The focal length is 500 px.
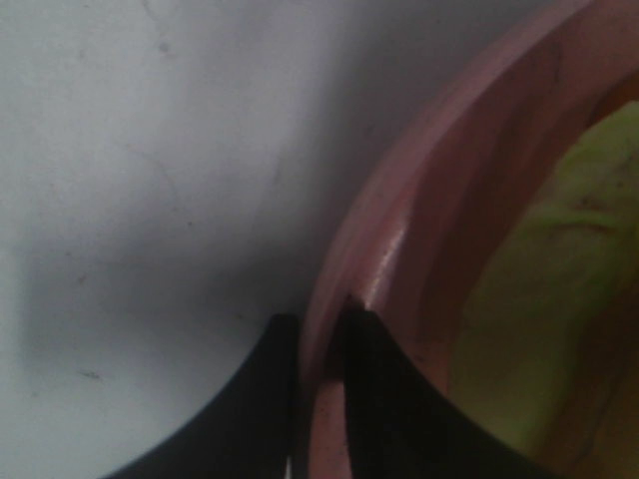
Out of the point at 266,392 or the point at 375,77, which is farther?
the point at 375,77

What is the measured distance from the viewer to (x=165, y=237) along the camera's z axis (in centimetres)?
11.3

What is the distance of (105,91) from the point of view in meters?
0.10

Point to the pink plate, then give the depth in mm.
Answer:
[399,220], 110 mm

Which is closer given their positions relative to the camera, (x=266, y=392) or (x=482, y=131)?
(x=266, y=392)

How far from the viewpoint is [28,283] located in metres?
0.11

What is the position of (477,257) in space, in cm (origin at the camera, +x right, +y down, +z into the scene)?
(3.6, 0.9, 11.2)

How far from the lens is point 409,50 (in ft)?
0.36

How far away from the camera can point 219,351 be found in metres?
0.12

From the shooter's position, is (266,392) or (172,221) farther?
(172,221)

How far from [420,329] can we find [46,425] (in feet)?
0.31

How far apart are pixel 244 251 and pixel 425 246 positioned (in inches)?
1.66

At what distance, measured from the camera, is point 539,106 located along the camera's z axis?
0.347 ft

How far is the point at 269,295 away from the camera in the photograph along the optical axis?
0.399ft

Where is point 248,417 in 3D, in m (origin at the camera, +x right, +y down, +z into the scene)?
(-0.011, 0.029, 0.074)

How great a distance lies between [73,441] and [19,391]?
19mm

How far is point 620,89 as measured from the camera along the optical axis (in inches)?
4.17

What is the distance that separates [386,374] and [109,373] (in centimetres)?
7.1
